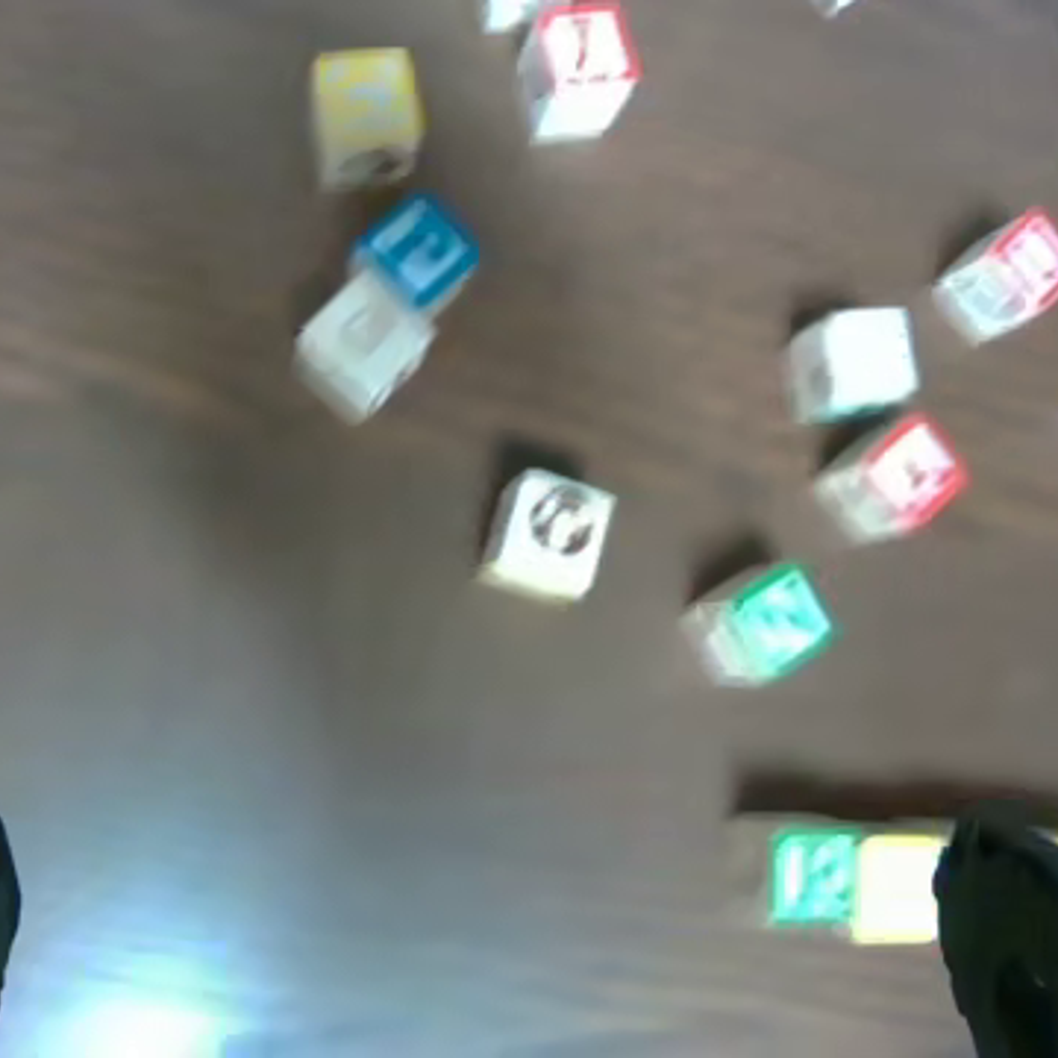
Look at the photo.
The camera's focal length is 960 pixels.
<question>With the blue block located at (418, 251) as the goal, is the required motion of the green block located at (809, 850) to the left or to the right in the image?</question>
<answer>Left</answer>
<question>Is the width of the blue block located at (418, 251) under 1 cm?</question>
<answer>No</answer>
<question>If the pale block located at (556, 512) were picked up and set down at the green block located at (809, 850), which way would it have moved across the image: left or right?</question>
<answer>Right</answer>
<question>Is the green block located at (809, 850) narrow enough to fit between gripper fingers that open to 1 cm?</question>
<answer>No</answer>
